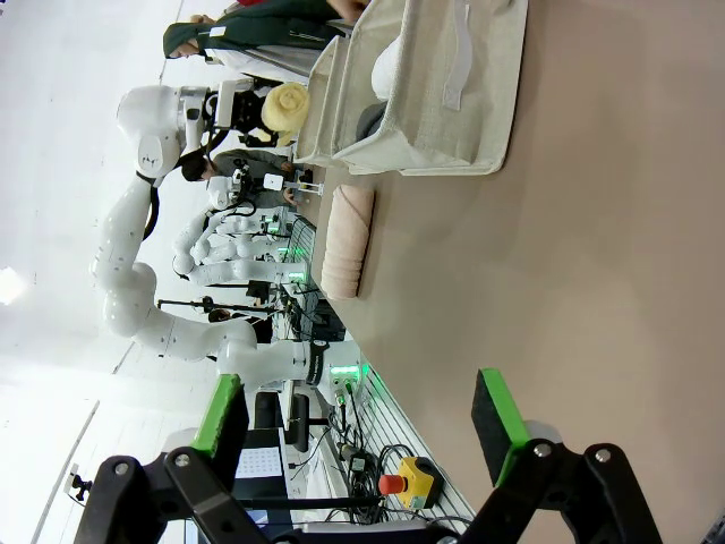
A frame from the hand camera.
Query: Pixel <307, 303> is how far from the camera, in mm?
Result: 2279 mm.
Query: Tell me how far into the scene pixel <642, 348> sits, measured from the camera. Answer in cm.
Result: 21.6 cm.
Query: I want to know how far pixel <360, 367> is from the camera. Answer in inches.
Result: 44.9 in.
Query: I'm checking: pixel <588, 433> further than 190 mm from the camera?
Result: Yes.
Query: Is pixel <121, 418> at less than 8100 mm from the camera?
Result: Yes.
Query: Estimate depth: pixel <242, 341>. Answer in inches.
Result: 40.6 in.
